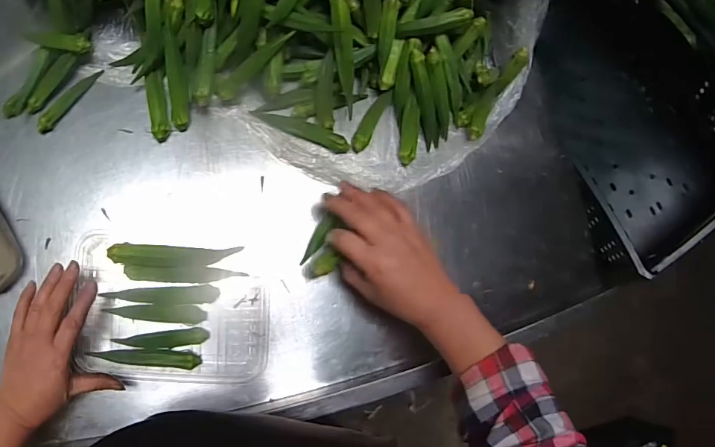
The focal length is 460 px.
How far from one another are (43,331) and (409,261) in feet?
1.102

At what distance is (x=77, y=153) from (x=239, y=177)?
180mm

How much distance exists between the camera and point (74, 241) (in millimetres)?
405

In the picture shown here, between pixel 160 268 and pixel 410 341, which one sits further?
pixel 410 341

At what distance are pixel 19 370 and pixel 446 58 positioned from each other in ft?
1.740

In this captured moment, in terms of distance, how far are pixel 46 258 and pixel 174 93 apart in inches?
8.65

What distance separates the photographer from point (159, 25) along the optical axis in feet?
1.315

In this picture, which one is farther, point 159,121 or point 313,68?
point 313,68

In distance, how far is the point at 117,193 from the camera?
427mm

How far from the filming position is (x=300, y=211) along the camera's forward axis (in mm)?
482

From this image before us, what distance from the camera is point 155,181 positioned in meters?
0.441

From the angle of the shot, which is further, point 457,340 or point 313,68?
point 313,68

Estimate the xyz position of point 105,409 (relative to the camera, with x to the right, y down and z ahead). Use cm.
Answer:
(-25.3, 19.3, 39.1)

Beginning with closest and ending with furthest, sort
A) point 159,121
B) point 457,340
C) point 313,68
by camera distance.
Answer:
1. point 457,340
2. point 159,121
3. point 313,68

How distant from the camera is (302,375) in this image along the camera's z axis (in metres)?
0.451

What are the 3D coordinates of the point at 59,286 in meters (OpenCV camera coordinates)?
(-0.262, 0.055, 0.343)

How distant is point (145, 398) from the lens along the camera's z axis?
0.403 m

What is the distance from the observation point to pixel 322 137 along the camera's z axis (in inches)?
19.49

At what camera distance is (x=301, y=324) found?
0.460m

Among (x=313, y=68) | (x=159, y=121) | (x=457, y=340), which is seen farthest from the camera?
(x=313, y=68)

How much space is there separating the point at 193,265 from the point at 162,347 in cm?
9.0

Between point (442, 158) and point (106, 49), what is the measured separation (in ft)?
1.349

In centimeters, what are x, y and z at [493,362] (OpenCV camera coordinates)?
(12.3, 11.7, 37.7)
